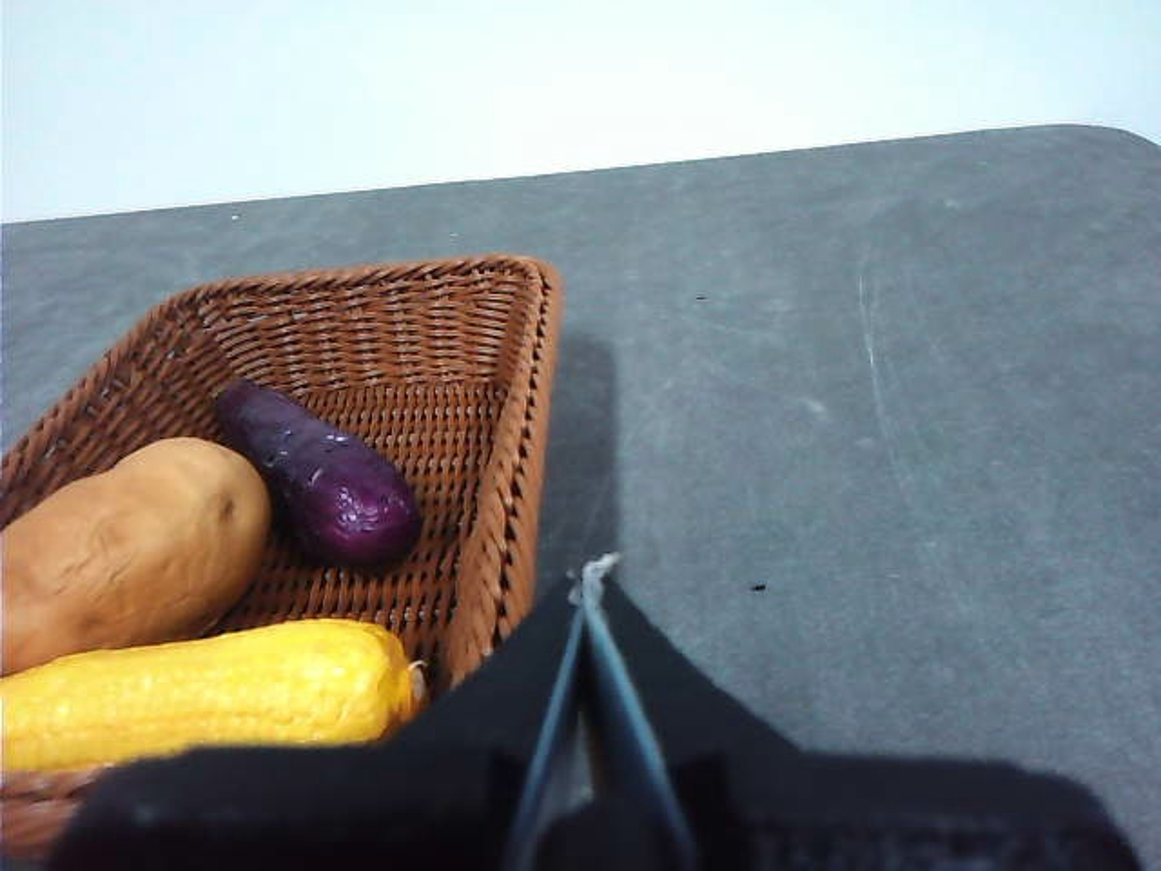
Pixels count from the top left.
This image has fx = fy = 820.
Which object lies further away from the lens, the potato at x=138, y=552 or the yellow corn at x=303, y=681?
potato
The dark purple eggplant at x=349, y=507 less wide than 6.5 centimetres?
Yes.
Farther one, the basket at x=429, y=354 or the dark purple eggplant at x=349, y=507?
basket
